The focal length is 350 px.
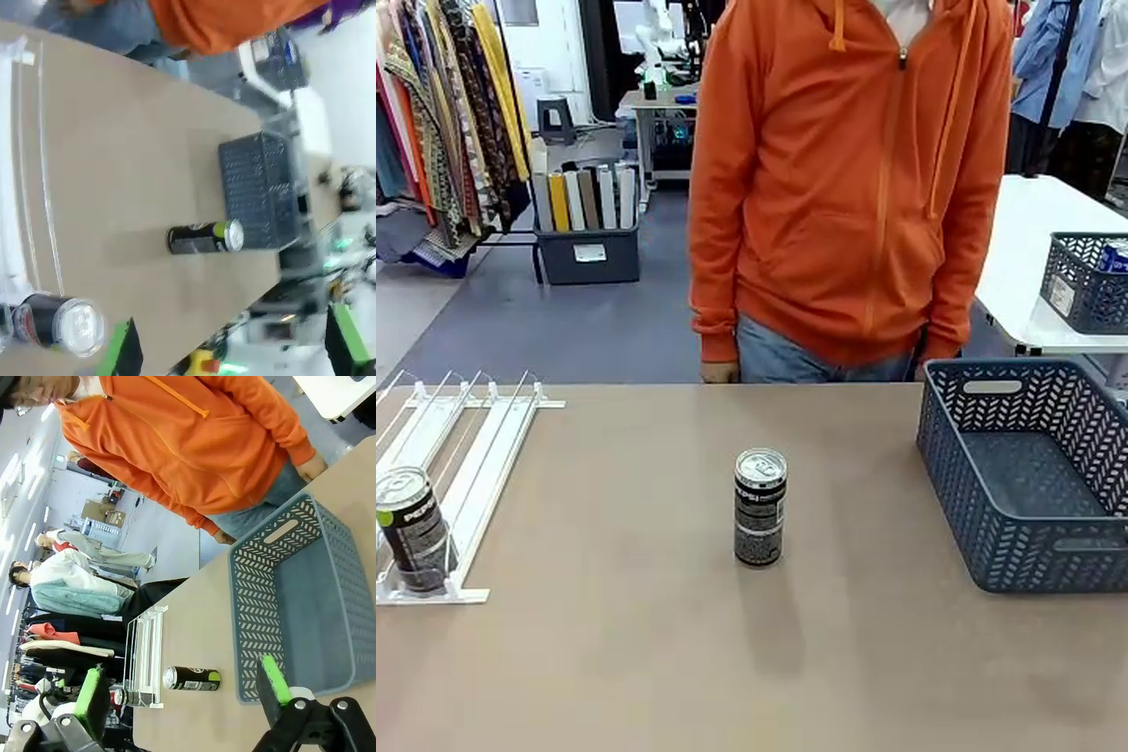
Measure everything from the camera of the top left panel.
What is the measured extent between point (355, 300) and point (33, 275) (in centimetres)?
263.7

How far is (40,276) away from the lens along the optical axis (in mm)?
425

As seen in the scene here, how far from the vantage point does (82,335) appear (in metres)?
0.293

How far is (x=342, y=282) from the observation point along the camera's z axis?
100.30 inches

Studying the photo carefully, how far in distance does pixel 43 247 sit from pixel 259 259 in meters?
0.735

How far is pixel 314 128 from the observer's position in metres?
2.724

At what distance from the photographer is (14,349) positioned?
36.4 cm

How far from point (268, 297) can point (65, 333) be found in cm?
275.1

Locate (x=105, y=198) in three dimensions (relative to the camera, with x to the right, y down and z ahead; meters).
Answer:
(-0.132, 0.015, 0.552)

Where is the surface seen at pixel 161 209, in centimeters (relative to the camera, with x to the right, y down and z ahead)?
(-5.1, 4.0, 67.4)

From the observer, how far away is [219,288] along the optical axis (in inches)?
31.89

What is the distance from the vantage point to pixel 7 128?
41.4 cm

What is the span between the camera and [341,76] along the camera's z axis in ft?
12.570

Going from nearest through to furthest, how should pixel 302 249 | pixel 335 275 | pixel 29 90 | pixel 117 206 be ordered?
1. pixel 29 90
2. pixel 117 206
3. pixel 335 275
4. pixel 302 249

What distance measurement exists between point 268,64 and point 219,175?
64.0 centimetres

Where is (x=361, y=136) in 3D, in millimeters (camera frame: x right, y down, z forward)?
(2018, -646, 3751)

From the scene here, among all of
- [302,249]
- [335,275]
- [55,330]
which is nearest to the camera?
[55,330]

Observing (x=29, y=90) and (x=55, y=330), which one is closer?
(x=55, y=330)

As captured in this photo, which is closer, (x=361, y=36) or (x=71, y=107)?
(x=71, y=107)

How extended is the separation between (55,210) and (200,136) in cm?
46.0

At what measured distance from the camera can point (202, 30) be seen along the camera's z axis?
686 mm

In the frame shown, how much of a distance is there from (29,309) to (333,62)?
4.386m

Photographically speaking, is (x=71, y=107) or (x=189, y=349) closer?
(x=71, y=107)
